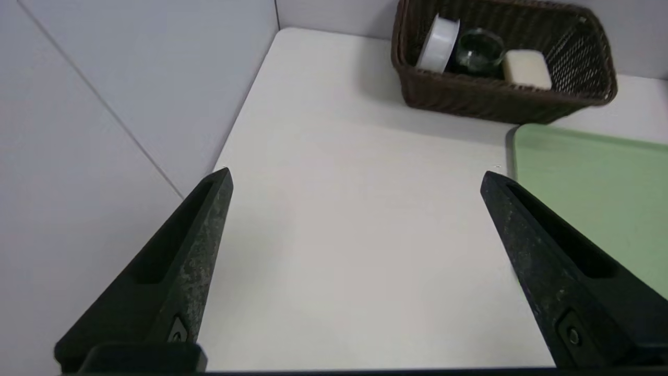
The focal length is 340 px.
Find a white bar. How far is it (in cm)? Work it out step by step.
Pixel: (527, 68)
Opposite edges: (503, 69), (548, 69)
Size in pixels = 548 - 503 = 45 px
True size: about 6.9 cm
Depth = focal length * true size / size in pixels = 340 * 6.9 / 45 = 52.1 cm
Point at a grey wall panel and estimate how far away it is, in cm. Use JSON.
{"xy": [104, 104], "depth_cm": 28.2}
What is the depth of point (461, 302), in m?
0.391
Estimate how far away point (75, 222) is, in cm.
27.7
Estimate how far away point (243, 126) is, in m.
0.526
